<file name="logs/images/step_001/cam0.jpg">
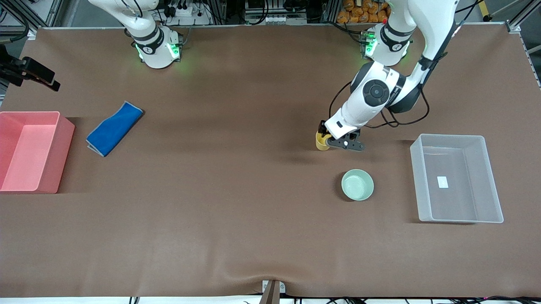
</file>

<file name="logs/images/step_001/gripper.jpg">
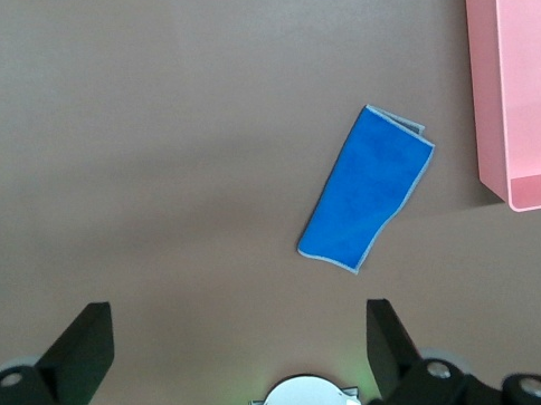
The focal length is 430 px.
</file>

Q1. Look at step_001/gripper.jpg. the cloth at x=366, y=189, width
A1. Roughly 12.0 centimeters

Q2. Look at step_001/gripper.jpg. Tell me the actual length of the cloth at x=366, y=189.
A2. Roughly 24.6 centimeters

